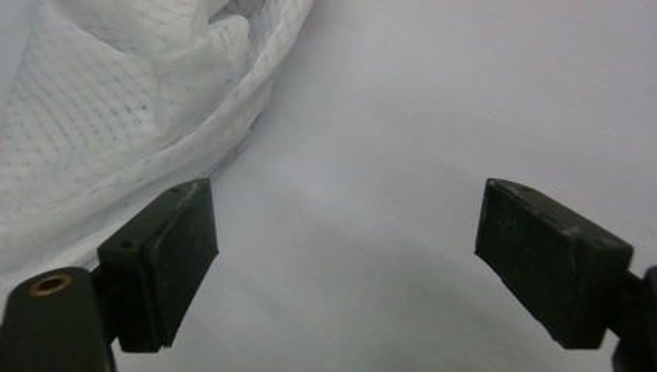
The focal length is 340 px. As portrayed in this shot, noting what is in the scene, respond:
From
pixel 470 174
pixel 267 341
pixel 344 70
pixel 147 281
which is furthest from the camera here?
pixel 344 70

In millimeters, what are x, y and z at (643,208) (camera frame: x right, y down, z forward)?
(122, 9, 130)

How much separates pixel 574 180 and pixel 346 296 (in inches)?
4.15

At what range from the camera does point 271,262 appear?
0.427 feet

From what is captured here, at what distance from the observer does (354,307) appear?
0.391 ft

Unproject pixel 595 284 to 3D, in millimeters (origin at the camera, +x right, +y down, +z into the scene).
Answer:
(50, 18, 62)

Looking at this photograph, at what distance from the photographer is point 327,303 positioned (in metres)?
0.121

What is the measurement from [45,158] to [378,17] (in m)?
0.186

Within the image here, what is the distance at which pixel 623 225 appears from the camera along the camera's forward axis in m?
0.127

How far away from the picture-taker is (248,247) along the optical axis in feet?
0.440

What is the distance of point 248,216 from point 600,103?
0.169 m

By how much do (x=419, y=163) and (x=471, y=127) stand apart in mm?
33

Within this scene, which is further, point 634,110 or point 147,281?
point 634,110

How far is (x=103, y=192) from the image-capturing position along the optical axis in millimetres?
141

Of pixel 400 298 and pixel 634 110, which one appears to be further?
pixel 634 110

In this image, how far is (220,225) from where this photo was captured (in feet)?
0.459

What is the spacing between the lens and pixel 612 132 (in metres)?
0.148

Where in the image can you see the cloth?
[116, 117]
